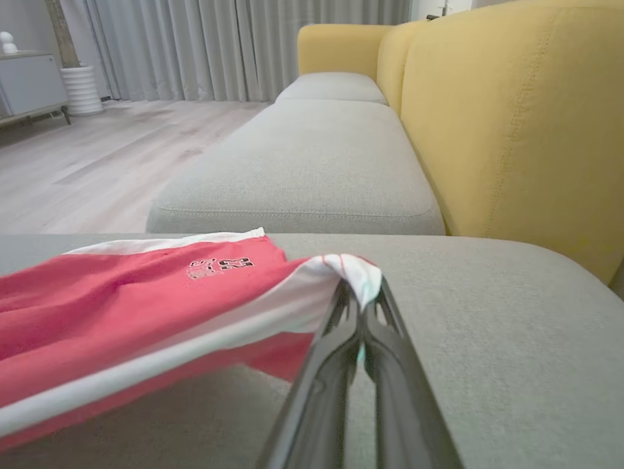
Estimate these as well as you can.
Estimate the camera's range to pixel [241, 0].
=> 130.5 in, roughly.
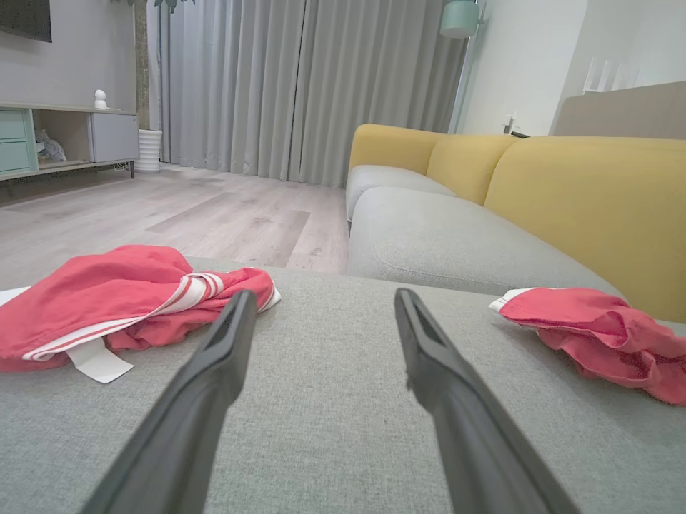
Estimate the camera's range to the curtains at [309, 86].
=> 141.8 in, roughly.
